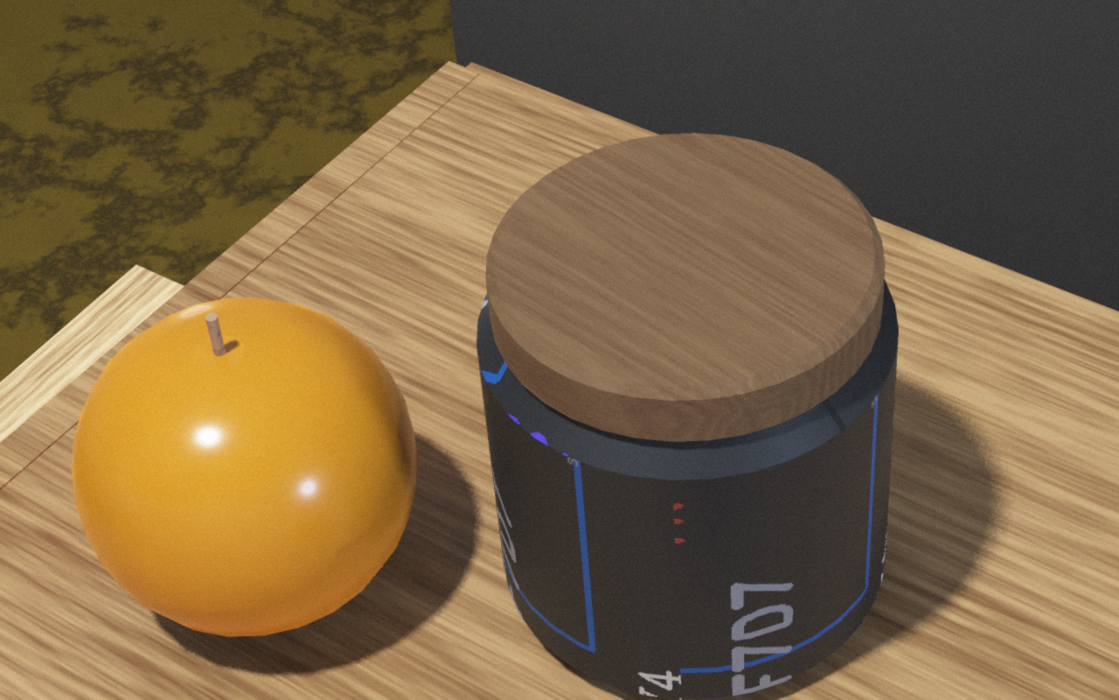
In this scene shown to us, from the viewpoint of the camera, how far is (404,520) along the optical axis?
47.9 centimetres

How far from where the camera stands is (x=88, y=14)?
2.730 metres

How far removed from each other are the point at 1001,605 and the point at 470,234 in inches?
7.13

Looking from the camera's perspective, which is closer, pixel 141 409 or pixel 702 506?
pixel 702 506

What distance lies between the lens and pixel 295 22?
105.88 inches

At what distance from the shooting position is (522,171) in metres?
0.606

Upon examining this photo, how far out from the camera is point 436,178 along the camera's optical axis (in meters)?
0.606

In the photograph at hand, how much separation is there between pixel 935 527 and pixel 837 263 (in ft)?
0.325

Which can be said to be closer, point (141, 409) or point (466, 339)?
point (141, 409)

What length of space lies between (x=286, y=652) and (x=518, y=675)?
5.3 cm

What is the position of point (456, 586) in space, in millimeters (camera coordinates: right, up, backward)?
(-23, -54, -500)

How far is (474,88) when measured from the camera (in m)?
0.635

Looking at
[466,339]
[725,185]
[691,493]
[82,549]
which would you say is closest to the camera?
[691,493]

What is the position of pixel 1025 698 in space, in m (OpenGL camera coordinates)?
(0.099, -0.074, -0.468)

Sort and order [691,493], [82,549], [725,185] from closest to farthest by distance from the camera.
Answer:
[691,493] < [725,185] < [82,549]

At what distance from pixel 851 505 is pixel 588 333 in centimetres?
6.8

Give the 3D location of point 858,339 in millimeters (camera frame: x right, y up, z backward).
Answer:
(57, 2, -421)

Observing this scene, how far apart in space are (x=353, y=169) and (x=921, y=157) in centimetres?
85.3

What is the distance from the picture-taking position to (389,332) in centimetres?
56.3

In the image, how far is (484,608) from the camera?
0.495 meters

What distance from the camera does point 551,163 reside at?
60.8 centimetres

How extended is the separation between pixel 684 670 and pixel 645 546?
0.128 ft
